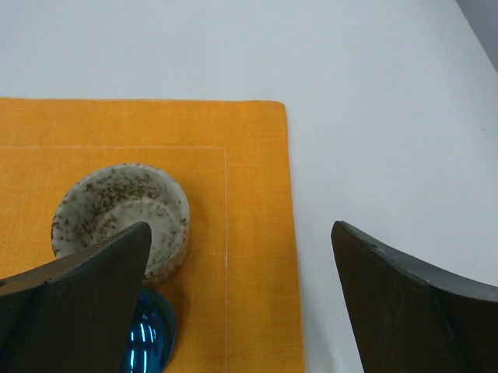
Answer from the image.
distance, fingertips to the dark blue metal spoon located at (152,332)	3 inches
